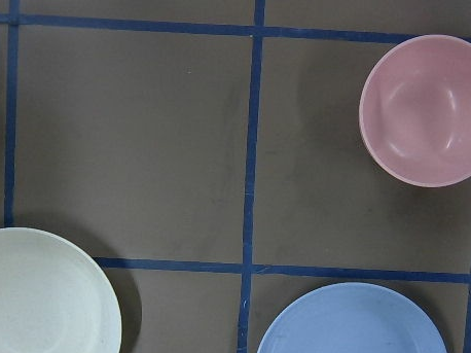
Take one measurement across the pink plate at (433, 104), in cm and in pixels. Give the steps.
Real size ≈ 13.6 cm
Edges: (433, 35), (433, 186)
Size in pixels = 186 − 35 = 151 px
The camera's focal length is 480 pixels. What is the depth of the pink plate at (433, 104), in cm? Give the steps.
Depth = focal length × real size ÷ size in pixels = 480 × 13.6 ÷ 151 = 43.2 cm
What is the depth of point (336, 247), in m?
0.49
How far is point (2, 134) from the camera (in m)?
0.48
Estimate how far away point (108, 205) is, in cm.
48.9
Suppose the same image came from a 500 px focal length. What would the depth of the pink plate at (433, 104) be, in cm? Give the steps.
Depth = focal length × real size ÷ size in pixels = 500 × 13.6 ÷ 151 = 45.0 cm
